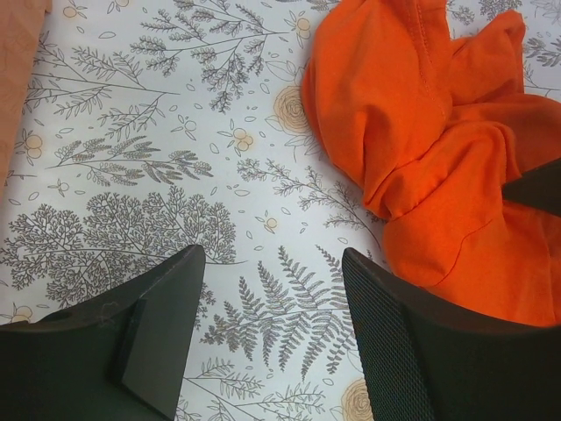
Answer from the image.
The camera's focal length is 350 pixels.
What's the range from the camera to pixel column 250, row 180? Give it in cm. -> 26.0
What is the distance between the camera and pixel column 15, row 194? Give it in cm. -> 22.9
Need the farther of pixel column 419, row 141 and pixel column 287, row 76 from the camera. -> pixel column 287, row 76
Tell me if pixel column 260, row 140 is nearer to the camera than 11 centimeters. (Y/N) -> N
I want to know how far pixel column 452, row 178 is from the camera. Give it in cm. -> 24.1
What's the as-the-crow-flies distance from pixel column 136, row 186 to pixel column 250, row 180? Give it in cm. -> 8.2
